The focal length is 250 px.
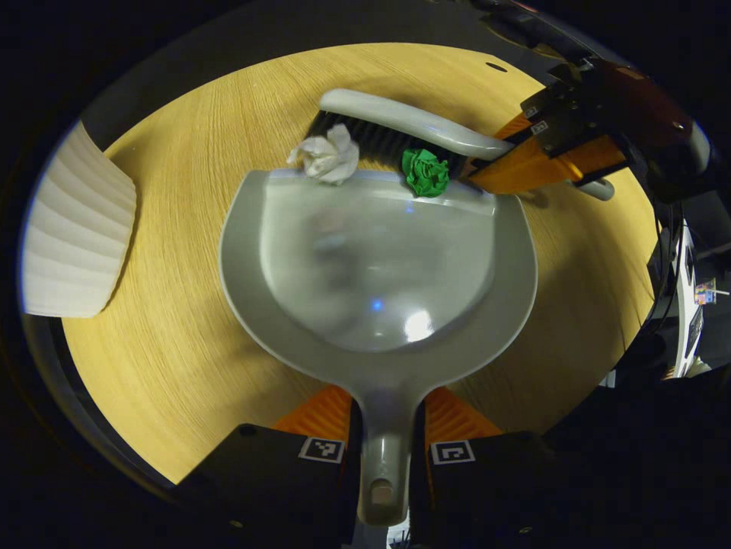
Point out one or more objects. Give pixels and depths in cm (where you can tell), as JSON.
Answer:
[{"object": "green paper ball", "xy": [426, 172], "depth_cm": 15.1}, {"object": "white paper ball", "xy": [324, 156]}, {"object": "wooden table", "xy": [158, 343]}, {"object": "grey dustpan", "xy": [386, 258], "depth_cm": 16.4}, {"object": "small broom", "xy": [401, 118], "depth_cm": 12.4}, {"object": "white ribbed bin", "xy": [74, 228]}]

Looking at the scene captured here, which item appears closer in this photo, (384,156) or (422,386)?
(422,386)

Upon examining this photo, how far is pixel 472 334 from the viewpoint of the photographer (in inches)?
5.66

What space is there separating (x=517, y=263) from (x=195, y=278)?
0.239m

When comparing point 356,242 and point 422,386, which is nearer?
point 422,386

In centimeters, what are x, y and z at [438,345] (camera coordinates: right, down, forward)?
(4.7, 5.3, 14.8)

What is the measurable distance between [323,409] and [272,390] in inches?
2.79

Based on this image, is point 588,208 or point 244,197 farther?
point 588,208

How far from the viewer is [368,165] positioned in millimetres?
176

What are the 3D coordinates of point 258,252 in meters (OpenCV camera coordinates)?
(-0.073, -0.018, 0.155)

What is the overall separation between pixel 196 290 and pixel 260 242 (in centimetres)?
6.9

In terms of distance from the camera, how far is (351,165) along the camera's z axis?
0.483 ft

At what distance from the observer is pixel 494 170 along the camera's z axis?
13.5 cm

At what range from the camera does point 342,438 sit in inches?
3.08

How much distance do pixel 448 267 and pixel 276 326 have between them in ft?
0.406

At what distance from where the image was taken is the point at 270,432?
2.80 inches

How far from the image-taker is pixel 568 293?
0.599 ft

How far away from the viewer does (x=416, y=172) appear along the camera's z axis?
0.502ft
